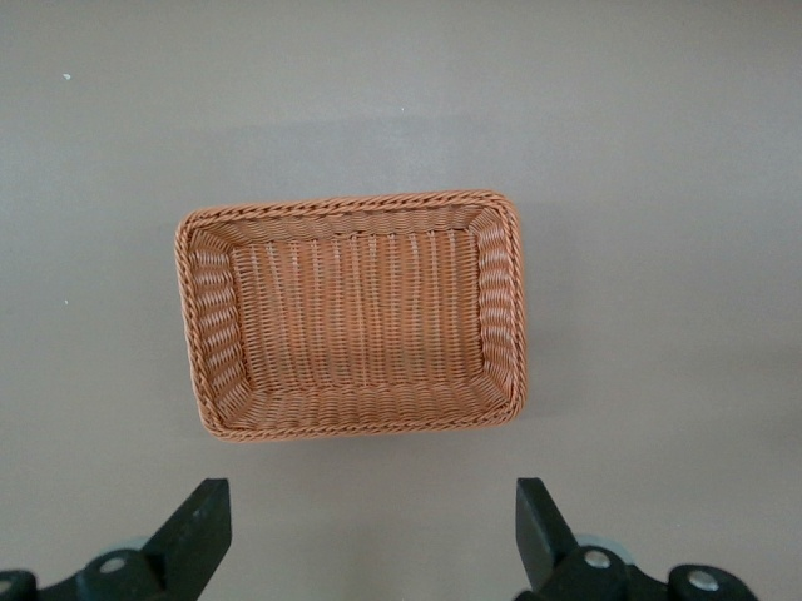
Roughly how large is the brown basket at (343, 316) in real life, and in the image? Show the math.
Real size ≈ 33.8 cm
Edges: (186, 325), (523, 306)
Apparent size = √((523 - 186)² + (325 - 306)²) = 338 px
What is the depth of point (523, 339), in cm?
49.2
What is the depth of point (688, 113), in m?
0.526
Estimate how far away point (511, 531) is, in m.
0.593
